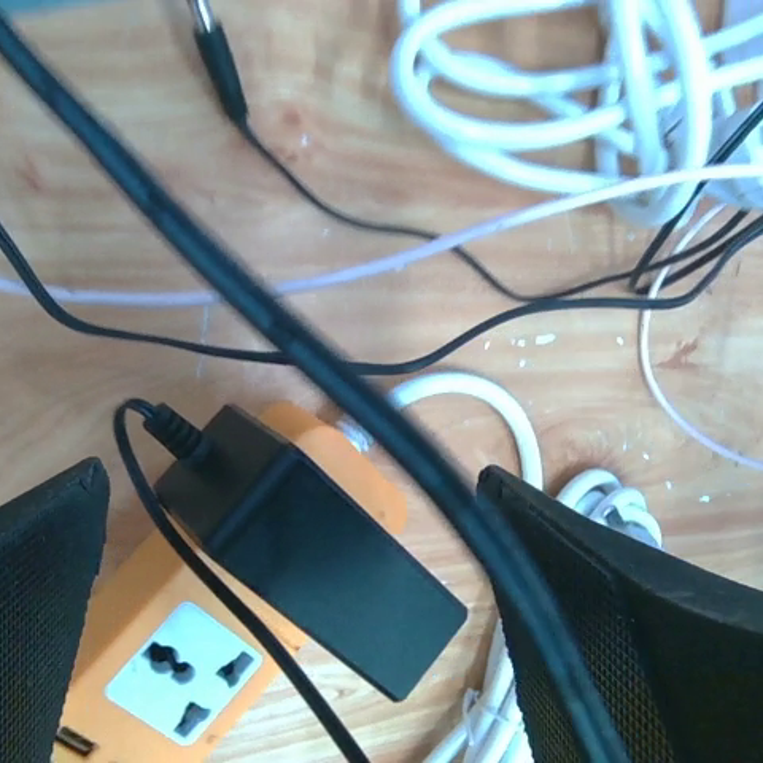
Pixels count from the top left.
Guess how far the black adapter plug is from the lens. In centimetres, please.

14.5

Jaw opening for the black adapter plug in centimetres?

2.9

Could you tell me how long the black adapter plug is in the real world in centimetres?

7.9

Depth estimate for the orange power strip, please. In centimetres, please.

18.9

